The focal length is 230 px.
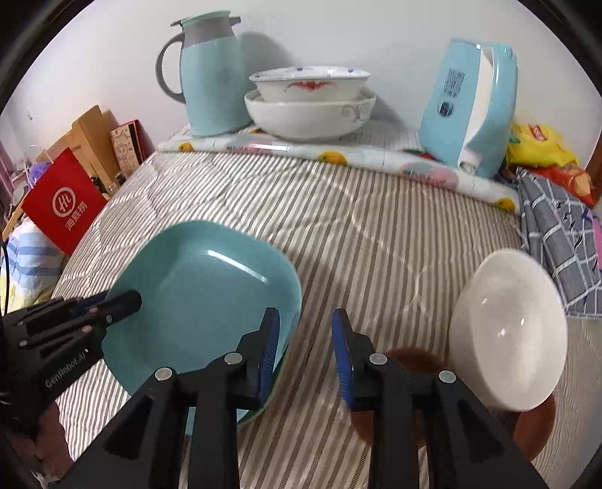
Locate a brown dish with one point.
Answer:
(534, 433)

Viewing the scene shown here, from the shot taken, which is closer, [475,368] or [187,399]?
[187,399]

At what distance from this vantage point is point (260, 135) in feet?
1.019

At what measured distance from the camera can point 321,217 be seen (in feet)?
0.761

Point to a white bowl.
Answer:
(508, 331)

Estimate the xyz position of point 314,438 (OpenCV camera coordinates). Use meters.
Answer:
(0.006, 0.127, 0.124)

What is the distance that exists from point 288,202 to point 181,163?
21.7 cm

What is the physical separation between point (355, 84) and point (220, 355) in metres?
0.328

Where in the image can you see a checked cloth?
(561, 241)

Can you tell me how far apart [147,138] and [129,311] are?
707 mm

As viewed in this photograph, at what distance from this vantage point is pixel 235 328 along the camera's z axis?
0.157 m

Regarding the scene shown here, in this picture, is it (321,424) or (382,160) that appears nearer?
(321,424)

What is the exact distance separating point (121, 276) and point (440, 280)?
273mm

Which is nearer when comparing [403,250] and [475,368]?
[475,368]

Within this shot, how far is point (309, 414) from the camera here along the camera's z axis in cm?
13.5

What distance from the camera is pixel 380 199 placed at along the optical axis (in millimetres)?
244

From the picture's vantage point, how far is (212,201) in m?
0.258

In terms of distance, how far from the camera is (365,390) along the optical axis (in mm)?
67

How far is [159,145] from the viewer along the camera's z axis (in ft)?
1.102

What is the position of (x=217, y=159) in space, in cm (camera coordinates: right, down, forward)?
(-13.4, -14.7, 31.0)
